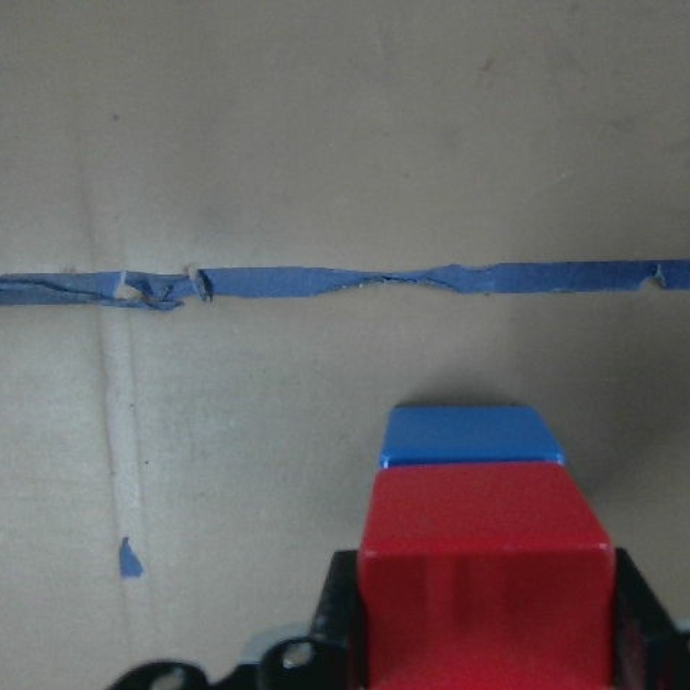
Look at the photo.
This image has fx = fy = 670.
Is the blue block at (x=421, y=434) to the gripper's left or to its right?
A) left
B) right
A
How much should the hand move up or down, in its own frame, to line up with the blue block at (x=421, y=434)?
A) down 2.7 cm
B) up 2.7 cm
B
Along the approach axis only, how far from the fingertips to the blue block at (x=421, y=434)?
A) 1.1 cm
B) 4.1 cm
C) 1.8 cm
D) 2.7 cm
B
In a straight line, how far is the red block at (x=486, y=574) from the fingertips?
A) 3.5 cm
B) 2.2 cm
C) 1.3 cm
A
